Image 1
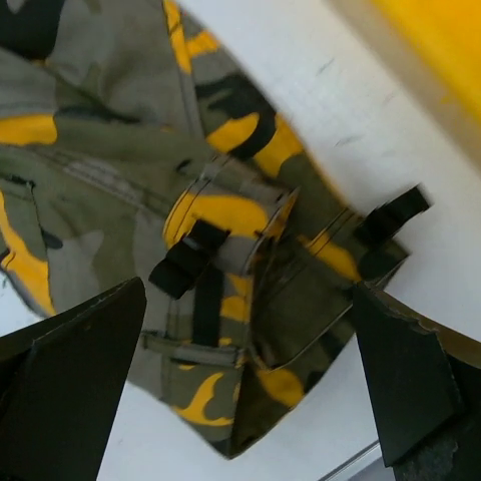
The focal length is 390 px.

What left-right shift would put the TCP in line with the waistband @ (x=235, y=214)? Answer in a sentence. The lateral shift required before the jaws line up with the waistband @ (x=235, y=214) is 0.8 centimetres left.
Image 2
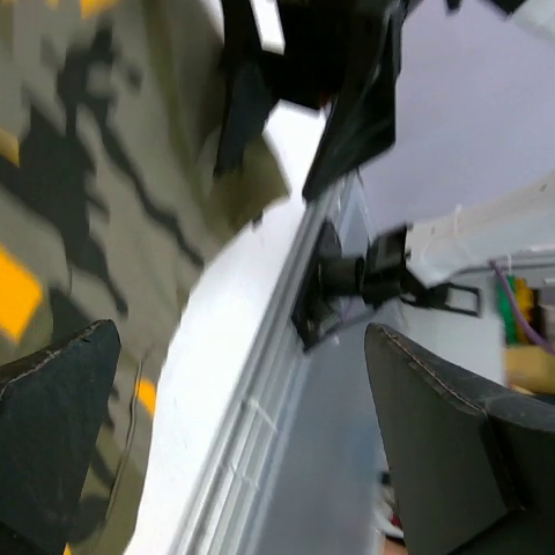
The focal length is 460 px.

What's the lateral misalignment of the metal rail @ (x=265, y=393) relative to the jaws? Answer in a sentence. Measured sideways from the fingers, the position of the metal rail @ (x=265, y=393) is 1.5 centimetres right.
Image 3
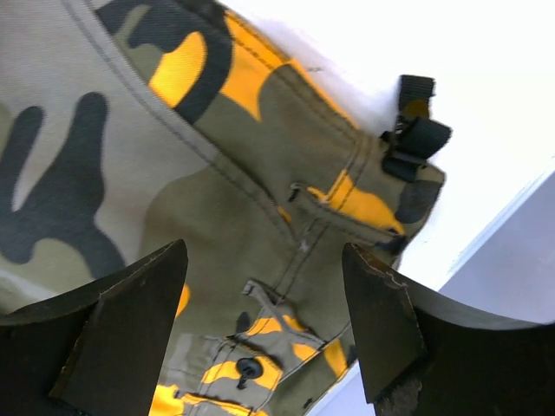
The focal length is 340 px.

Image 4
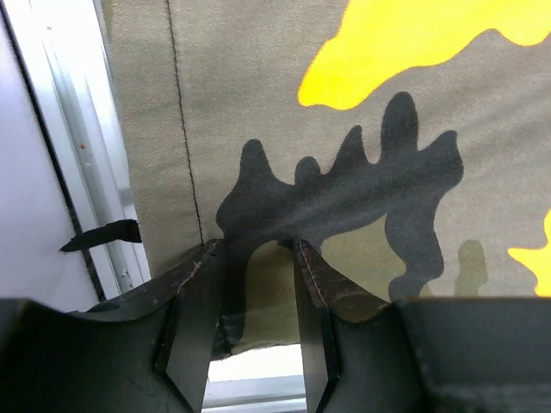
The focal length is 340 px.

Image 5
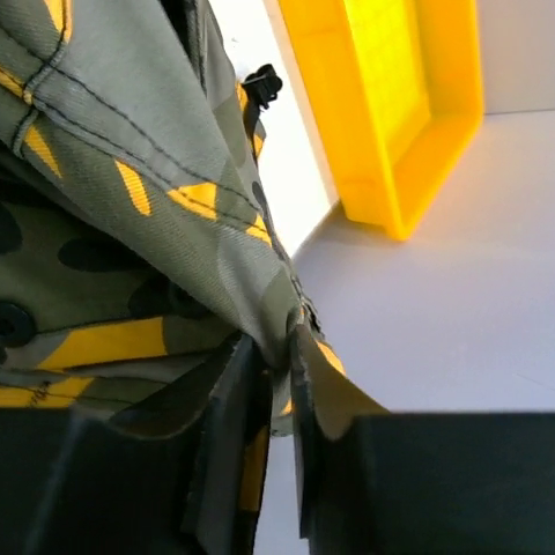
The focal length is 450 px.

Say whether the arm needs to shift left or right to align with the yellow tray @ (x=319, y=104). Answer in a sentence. To grasp the yellow tray @ (x=319, y=104), the jaws have to slide right.
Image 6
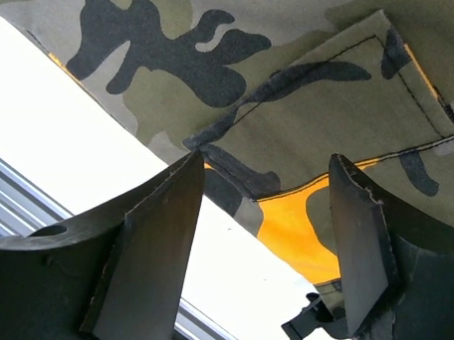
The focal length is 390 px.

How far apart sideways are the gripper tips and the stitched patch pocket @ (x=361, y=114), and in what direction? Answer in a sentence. Relative to the jaws, the side-to-side position of the stitched patch pocket @ (x=361, y=114) is 3.9 centimetres right.
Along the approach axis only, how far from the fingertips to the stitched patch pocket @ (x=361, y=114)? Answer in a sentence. The remaining forward travel before the fingers are even with the stitched patch pocket @ (x=361, y=114) is 2.3 centimetres.
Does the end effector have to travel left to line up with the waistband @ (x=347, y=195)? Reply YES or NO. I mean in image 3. NO.
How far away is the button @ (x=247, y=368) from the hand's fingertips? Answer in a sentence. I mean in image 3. From the fingertips, the distance to the button @ (x=247, y=368) comes to 11.2 centimetres.
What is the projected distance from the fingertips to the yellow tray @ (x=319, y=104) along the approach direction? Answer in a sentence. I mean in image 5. The approach-axis offset between the TCP and the yellow tray @ (x=319, y=104) is 26.3 centimetres.
